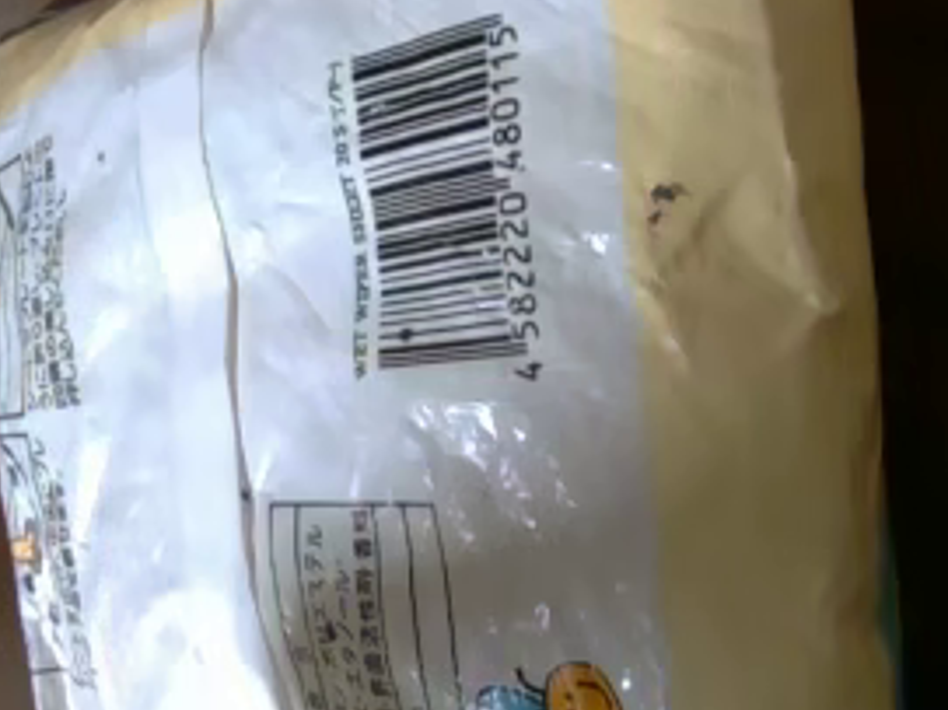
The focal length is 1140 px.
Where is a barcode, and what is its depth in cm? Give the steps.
Location: (435, 187)
Edge pixels: (426, 37), (451, 361)
Size in the image = sqrt((451 - 426)^2 + (361 - 37)^2) = 325 px
True size: about 2.5 cm
Distance from the camera = focal length * true size / size in the image = 1140 * 2.5 / 325 = 8.8 cm
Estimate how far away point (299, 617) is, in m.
0.10
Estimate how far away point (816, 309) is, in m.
0.07
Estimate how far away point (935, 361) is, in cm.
9.1
